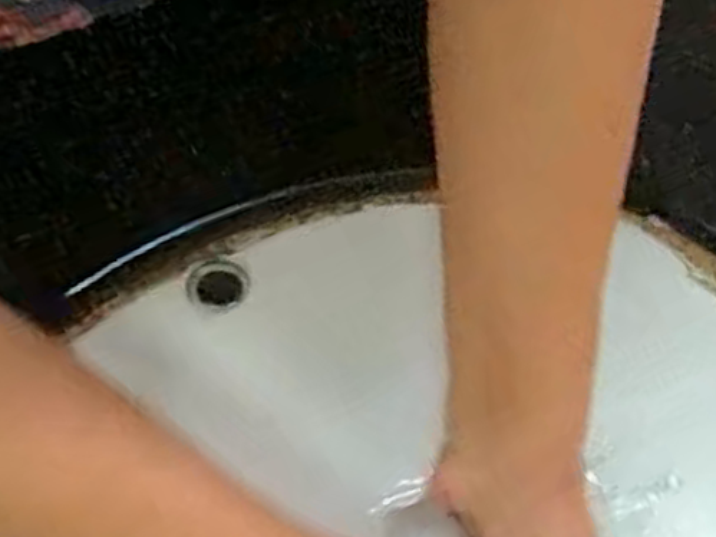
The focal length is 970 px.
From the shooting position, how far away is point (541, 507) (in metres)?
0.369

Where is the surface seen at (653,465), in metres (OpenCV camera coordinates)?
(0.163, 0.110, 0.514)

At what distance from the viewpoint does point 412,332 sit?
0.631m

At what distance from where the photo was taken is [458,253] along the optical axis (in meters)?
0.384

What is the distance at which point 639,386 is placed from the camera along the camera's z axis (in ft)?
1.723

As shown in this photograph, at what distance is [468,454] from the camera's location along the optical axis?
0.389 meters

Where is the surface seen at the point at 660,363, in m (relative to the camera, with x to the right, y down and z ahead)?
(0.167, 0.053, 0.518)

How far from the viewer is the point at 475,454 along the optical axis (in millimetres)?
387

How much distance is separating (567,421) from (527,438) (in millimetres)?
17

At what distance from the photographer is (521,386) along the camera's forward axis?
1.220ft

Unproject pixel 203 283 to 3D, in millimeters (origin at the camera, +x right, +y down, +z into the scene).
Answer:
(-68, 9, 507)

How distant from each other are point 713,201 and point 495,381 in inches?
5.82

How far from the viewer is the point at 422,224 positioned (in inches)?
25.23

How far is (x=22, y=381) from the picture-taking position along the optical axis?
0.368m
